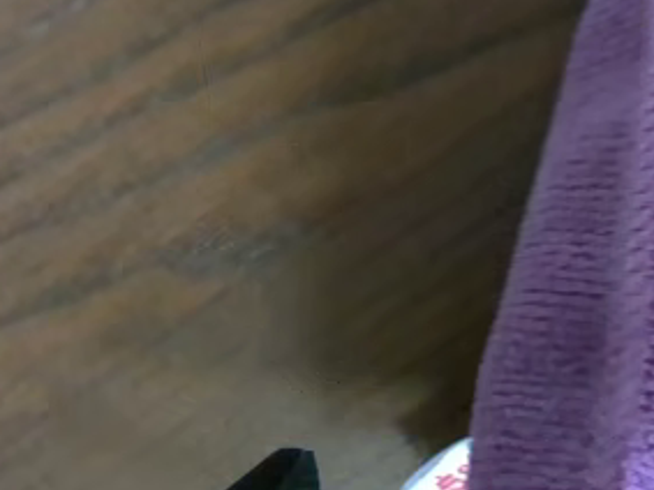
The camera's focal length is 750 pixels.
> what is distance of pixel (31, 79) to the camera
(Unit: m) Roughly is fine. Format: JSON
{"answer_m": 0.16}
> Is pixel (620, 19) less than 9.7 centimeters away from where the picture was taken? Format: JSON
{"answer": false}
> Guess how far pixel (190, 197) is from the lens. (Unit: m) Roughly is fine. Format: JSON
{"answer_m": 0.15}
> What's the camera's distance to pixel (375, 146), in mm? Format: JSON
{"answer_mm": 142}
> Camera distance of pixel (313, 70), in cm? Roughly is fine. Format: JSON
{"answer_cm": 15}
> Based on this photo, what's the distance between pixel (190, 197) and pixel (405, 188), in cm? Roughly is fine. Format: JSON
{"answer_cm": 4}
